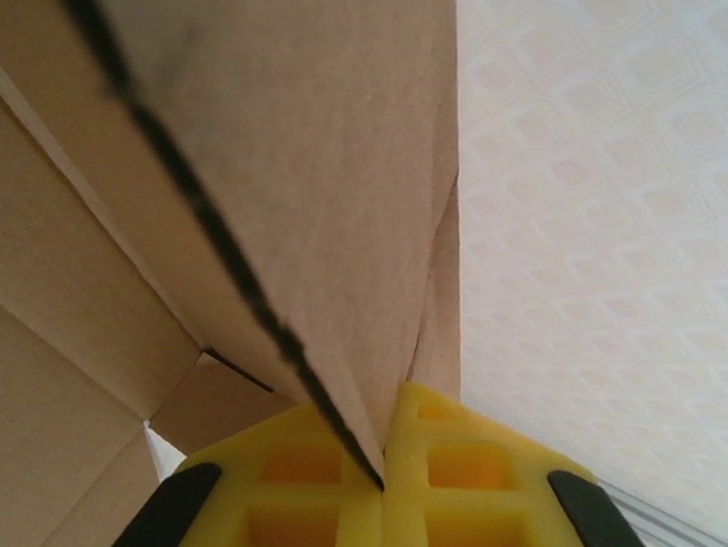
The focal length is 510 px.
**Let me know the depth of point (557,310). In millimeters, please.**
Estimated at 509 mm.

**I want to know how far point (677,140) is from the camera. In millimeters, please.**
The camera is 322 mm from point (677,140).

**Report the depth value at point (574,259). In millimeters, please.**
Somewhere near 448 mm.

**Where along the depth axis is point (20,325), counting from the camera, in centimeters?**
Maybe 19 cm.

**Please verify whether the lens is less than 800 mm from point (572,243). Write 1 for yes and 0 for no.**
1

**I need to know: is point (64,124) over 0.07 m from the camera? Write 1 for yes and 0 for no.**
1

